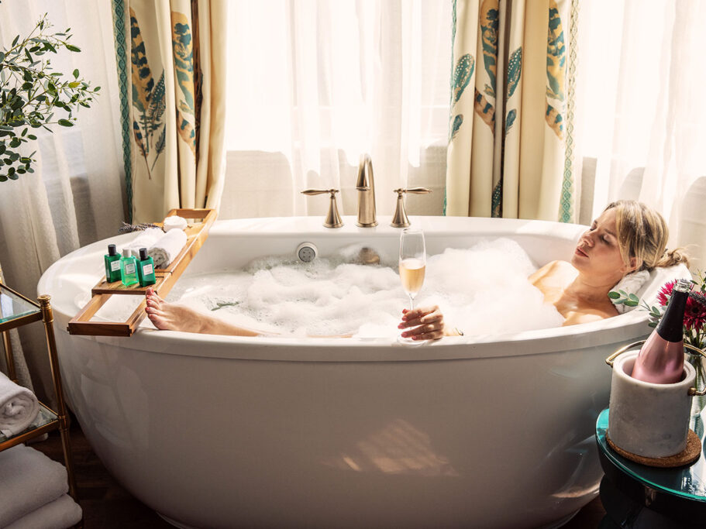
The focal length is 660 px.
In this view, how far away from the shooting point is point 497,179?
255 centimetres

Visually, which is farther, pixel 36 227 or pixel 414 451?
pixel 36 227

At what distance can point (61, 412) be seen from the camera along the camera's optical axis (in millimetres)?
1583

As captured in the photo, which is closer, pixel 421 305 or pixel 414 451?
pixel 414 451

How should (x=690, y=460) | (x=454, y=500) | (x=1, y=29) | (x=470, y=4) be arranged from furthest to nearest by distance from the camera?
(x=470, y=4) → (x=1, y=29) → (x=454, y=500) → (x=690, y=460)

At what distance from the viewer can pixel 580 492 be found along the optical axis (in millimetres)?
1613

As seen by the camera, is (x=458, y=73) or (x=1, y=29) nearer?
(x=1, y=29)

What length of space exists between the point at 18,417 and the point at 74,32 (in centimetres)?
128

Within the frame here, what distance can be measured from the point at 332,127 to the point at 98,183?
2.81 feet

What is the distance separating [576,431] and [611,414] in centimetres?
19

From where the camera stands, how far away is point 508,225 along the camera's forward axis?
2232 millimetres

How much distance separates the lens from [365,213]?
222 cm

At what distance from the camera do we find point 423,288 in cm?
206

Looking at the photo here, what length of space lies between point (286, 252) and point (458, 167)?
74cm

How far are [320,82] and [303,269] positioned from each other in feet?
2.41

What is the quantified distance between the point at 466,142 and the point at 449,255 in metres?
0.53

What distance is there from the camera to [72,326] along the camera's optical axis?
56.4 inches

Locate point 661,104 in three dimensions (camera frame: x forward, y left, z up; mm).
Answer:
(2064, -969, 501)

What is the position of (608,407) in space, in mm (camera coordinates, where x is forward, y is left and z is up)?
(1473, -572, -321)

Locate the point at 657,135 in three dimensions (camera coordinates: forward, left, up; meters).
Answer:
(2.09, -0.97, 0.41)

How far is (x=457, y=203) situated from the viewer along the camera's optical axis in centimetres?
252

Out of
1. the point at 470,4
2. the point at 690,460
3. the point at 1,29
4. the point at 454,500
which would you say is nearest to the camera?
the point at 690,460

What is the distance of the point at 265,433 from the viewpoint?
4.83 ft
